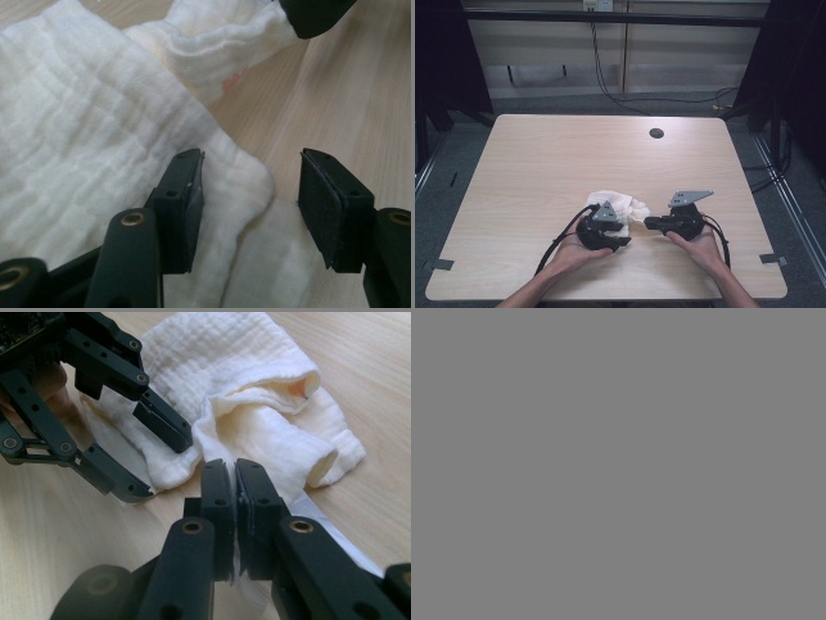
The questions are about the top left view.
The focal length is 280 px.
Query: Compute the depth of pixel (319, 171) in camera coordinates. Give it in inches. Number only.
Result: 3.2
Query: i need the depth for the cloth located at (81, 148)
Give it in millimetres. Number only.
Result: 84
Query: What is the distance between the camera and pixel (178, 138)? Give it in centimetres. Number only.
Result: 9.2
